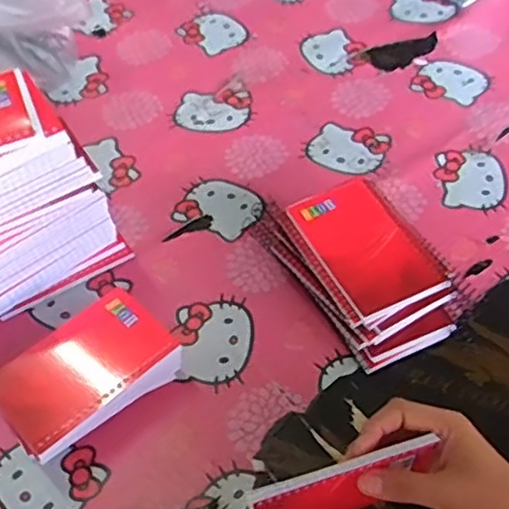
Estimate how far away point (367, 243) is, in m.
0.544
